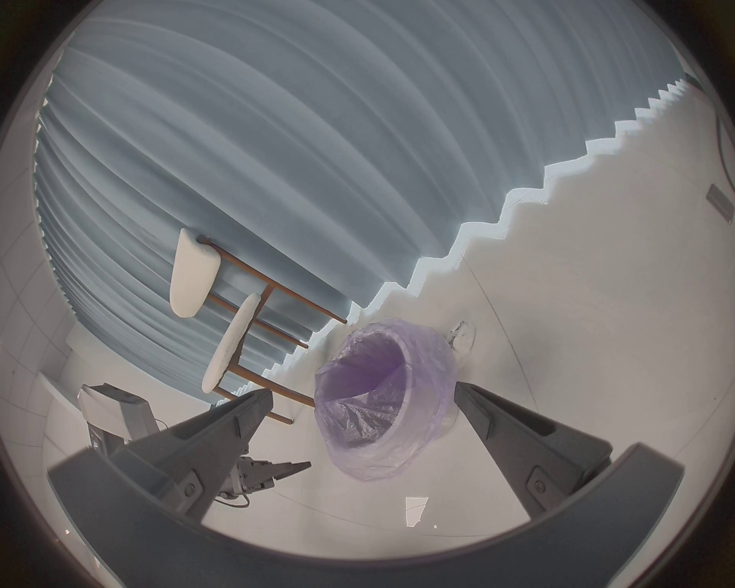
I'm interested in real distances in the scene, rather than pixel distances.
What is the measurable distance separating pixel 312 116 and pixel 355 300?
635mm

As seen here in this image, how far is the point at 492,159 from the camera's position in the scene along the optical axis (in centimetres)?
46.5

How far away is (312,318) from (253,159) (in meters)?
0.745

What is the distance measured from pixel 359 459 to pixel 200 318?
1.122 m

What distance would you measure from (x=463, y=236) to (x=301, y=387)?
1.000 metres

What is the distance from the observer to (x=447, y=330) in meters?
0.523

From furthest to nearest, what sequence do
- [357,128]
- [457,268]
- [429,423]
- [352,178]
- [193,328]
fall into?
[193,328] > [457,268] > [352,178] > [357,128] > [429,423]

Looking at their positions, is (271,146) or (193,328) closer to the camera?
(271,146)

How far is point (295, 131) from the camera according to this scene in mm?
409

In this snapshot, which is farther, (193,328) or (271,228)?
(193,328)

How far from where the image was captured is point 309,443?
665 millimetres

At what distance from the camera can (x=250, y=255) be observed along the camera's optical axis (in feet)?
2.213

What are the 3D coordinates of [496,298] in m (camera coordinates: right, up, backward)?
(0.336, -0.009, -0.456)

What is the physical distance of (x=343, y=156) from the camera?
435 millimetres

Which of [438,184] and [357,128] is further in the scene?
[438,184]

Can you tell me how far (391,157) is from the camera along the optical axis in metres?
0.456

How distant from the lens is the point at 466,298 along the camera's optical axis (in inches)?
20.77

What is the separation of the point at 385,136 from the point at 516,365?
0.636 m

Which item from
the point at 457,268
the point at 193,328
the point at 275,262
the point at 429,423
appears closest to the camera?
the point at 429,423

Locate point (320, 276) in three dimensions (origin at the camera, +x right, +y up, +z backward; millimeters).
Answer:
(-168, 69, -716)

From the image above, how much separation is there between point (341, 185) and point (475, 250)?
0.465 m

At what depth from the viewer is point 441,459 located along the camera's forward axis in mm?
341

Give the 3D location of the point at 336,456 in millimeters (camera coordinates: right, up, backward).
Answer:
(-47, -251, -254)
